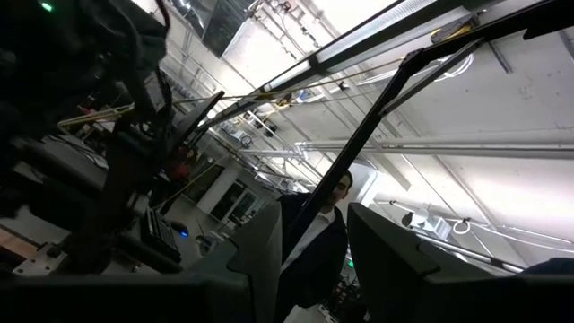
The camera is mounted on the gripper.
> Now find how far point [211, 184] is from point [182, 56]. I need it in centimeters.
roughly 249cm
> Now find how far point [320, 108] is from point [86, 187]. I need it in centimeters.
roughly 368cm
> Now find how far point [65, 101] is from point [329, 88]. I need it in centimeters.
roughly 370cm
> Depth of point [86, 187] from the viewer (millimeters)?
Its depth is about 930mm.
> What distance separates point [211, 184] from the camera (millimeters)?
Roughly 5242mm.
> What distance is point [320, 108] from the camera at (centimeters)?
431cm.
